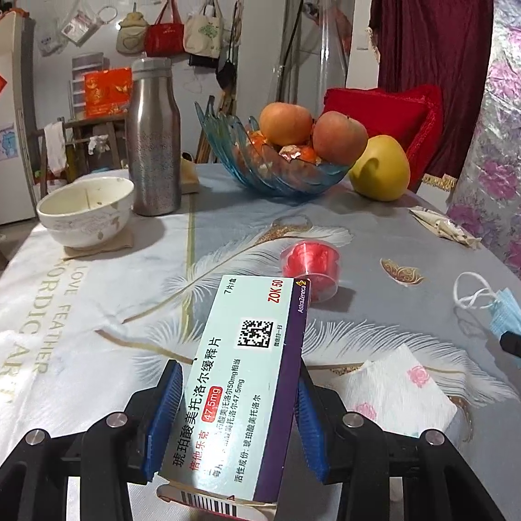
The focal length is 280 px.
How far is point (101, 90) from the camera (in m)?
1.292
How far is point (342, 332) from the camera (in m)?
0.213
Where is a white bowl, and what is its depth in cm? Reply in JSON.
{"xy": [85, 212], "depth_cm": 23.2}
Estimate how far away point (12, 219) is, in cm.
172.8
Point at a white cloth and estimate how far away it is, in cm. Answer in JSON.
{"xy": [54, 130], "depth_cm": 129.5}
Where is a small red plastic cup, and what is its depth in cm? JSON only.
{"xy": [315, 260], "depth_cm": 21.4}
